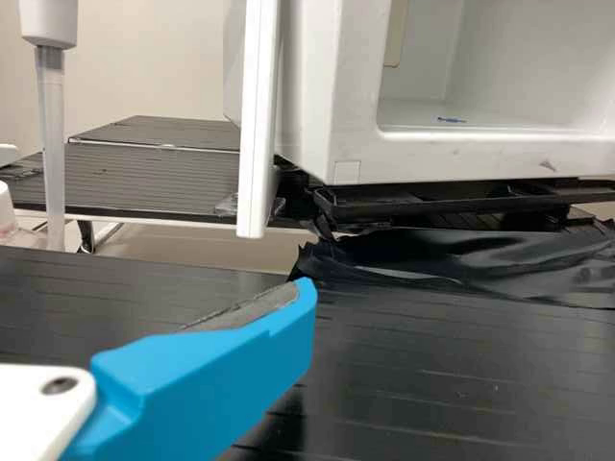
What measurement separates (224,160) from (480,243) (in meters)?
0.35

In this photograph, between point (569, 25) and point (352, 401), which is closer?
point (352, 401)

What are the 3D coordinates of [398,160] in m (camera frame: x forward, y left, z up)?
(0.267, -0.056, 0.043)

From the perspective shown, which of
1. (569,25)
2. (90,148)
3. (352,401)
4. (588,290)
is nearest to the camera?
(352,401)

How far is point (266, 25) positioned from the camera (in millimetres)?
294

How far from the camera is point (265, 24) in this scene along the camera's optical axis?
0.965 feet

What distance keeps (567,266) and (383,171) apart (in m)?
0.14

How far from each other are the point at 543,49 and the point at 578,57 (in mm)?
50

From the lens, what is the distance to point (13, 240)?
32.5 cm

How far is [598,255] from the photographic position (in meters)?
0.30

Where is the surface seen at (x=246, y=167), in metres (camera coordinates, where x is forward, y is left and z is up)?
(0.310, 0.044, 0.045)

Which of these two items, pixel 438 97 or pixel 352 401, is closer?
pixel 352 401

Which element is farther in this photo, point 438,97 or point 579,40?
point 438,97

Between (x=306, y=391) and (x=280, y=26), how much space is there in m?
0.25

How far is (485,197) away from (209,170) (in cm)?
31.4

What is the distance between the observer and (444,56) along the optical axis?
57.6 cm

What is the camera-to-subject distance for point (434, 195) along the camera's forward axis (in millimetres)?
302

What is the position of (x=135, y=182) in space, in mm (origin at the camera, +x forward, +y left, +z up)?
(443, 176, 48)

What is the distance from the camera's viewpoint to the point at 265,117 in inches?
12.02

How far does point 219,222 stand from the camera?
14.81 inches

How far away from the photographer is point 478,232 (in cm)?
30.3

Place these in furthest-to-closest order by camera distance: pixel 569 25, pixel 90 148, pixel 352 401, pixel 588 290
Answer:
pixel 90 148 → pixel 569 25 → pixel 588 290 → pixel 352 401

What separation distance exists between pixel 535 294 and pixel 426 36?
0.43m
